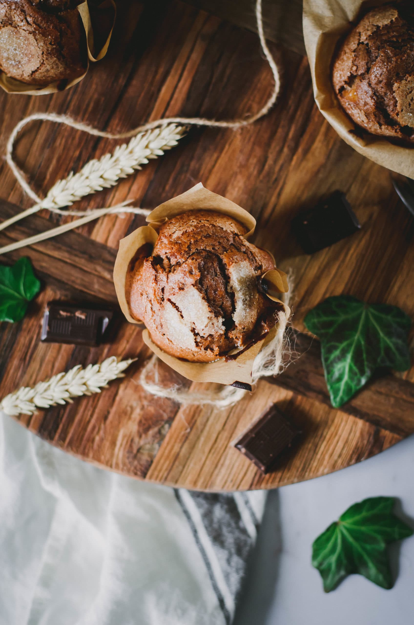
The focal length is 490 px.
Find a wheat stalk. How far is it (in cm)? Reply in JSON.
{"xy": [112, 166], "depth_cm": 22.4}
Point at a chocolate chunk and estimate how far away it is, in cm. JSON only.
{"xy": [74, 324], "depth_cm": 22.5}
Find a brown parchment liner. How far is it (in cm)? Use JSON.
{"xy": [151, 237], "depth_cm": 19.9}
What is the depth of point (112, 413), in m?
0.233
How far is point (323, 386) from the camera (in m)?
0.228
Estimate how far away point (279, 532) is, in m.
0.278
